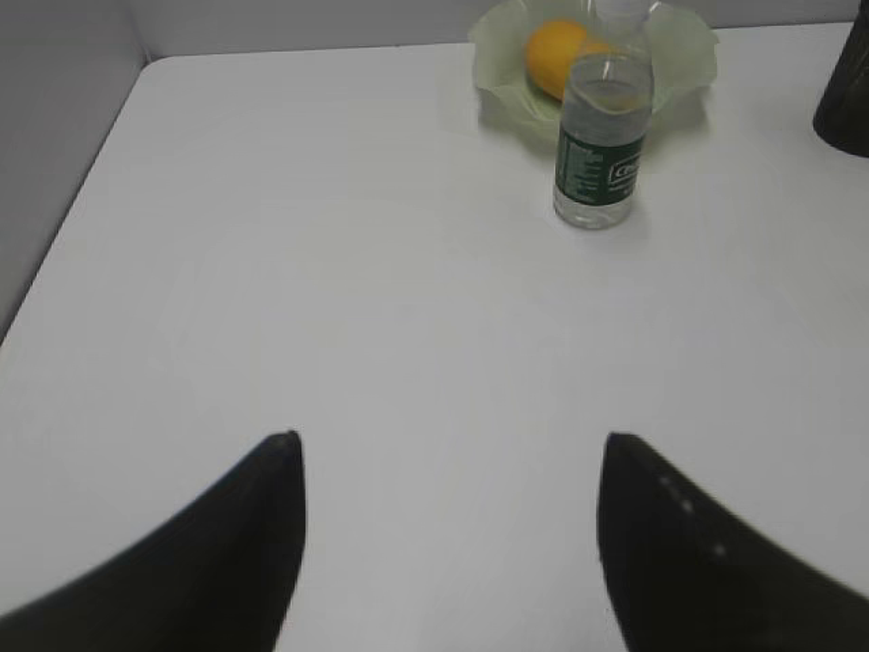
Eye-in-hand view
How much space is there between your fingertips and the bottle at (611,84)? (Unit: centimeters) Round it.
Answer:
The gap is 36 centimeters.
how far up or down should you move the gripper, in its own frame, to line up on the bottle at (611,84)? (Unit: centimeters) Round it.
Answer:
Go 5 centimeters up.
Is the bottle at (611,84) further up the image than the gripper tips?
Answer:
Yes.
